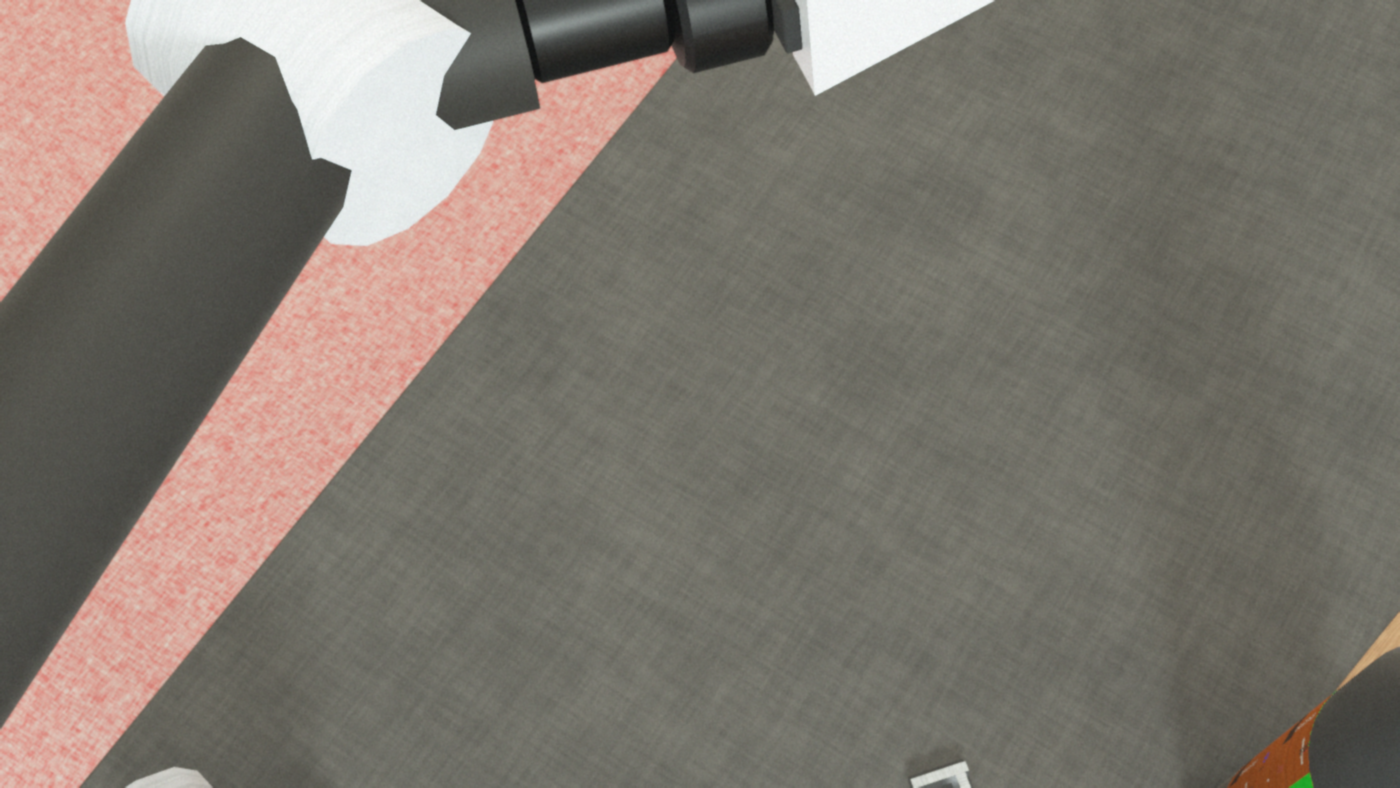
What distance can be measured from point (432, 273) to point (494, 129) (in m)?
0.204

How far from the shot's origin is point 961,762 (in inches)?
27.88

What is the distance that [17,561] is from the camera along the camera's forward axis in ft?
1.296

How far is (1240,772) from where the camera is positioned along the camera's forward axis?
0.660m

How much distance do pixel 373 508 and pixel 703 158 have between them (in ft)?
0.887

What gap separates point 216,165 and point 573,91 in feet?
4.572

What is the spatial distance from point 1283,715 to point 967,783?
0.155 meters

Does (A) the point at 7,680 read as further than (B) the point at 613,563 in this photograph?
No

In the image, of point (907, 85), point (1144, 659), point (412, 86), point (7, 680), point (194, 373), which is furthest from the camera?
point (907, 85)

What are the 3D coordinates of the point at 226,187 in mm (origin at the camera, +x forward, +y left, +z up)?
(461, 141, 61)

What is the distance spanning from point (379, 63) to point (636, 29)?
93 millimetres

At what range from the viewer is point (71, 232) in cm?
44.7

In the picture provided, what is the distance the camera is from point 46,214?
174.5 cm

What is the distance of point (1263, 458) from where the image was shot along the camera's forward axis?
0.788 m

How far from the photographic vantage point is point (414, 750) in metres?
0.718

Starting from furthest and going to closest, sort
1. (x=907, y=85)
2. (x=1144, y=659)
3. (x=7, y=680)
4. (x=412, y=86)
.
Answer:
(x=907, y=85) → (x=1144, y=659) → (x=412, y=86) → (x=7, y=680)

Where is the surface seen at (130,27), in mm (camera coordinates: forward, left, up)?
(517, 190, 122)

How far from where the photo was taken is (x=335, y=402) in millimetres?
1635

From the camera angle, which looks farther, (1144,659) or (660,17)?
(1144,659)

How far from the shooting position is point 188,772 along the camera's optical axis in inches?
23.63

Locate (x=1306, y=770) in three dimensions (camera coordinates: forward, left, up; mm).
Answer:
(566, -221, -137)

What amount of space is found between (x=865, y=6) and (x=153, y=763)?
474 mm
